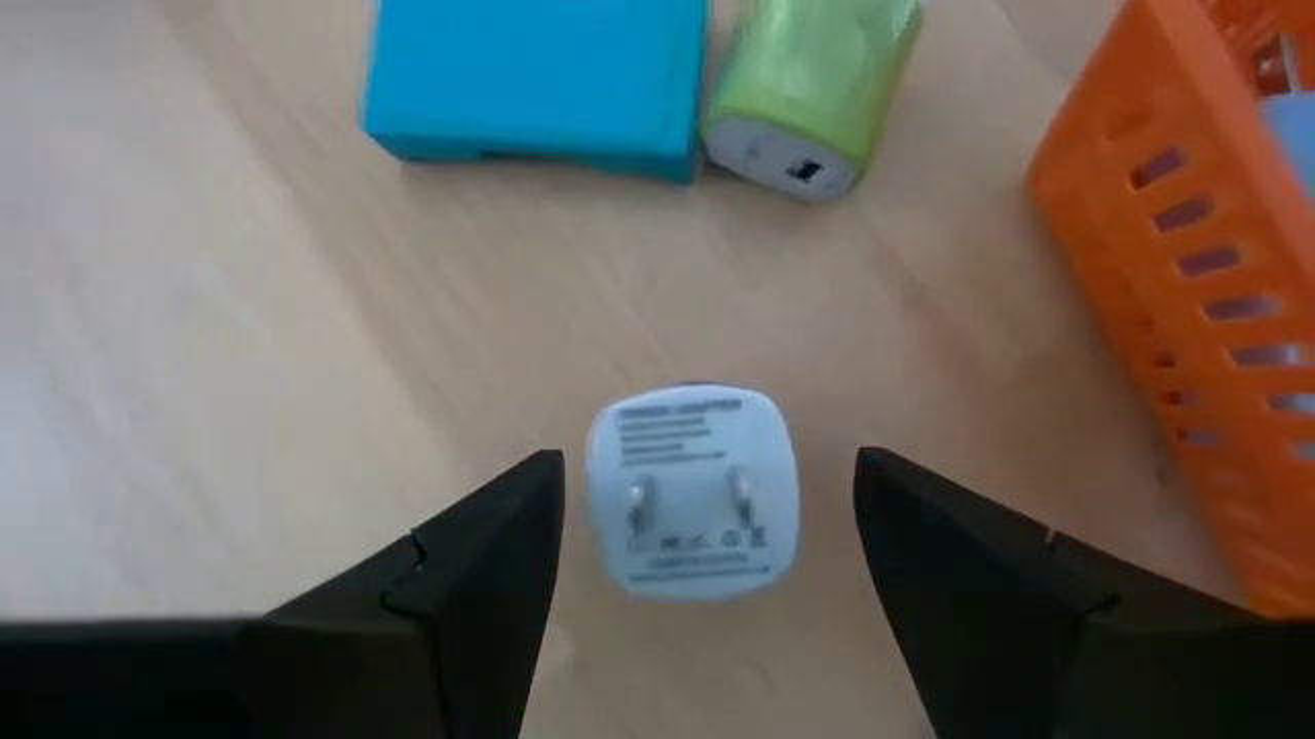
distance from the green cylinder at pixel [810, 93] to the white plug block at pixel [691, 493] in cm? Format: JSON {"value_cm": 6.5}
distance from the orange tray at pixel [1215, 267] to the teal block at pixel [539, 83] in cm? Format: JSON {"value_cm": 10.8}
How wide does the white plug block at pixel [691, 493] measure in cm? Format: JSON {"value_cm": 2.9}
Which is nearest the camera out of the white plug block at pixel [691, 493] and the teal block at pixel [539, 83]? Format: JSON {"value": "white plug block"}
